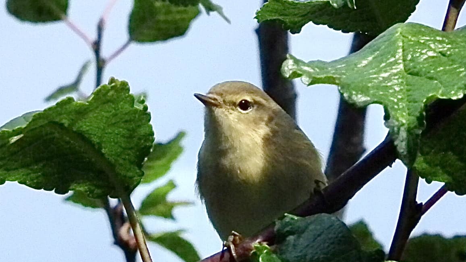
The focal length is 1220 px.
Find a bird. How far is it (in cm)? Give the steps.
Location: (252, 160)
Edges: (239, 81), (263, 227)
Apparent span = √((263 - 239)² + (227 - 81)²) = 148 px
Actual span ≈ 6.2 cm
Depth = focal length · actual span / apparent span = 1220 · 6.2 / 148 = 51.1 cm
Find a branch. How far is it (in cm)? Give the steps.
Location: (347, 127)
Edges: (335, 178), (363, 34)
Apparent span = √((363 - 335)² + (178 - 34)²) = 147 px
Actual span ≈ 5.7 cm
Depth = focal length · actual span / apparent span = 1220 · 5.7 / 147 = 47.3 cm
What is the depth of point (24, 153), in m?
0.270
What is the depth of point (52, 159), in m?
0.278
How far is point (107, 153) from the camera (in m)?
0.278
